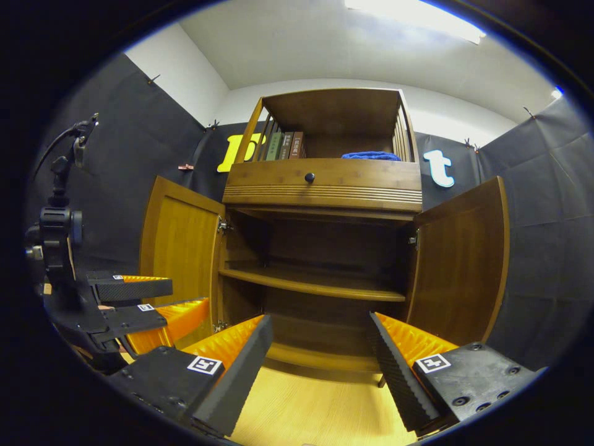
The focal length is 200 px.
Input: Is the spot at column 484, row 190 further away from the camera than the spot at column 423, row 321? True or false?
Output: False.
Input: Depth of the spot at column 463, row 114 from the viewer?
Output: The depth is 1090 mm.
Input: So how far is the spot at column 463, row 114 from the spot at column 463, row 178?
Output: I get 1033 mm.
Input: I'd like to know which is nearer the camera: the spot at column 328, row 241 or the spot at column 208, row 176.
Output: The spot at column 328, row 241 is closer.
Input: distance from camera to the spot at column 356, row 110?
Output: Maybe 709 mm.
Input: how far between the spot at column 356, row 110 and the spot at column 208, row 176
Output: I get 911 mm.
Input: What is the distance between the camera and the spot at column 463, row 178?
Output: The depth is 875 mm.
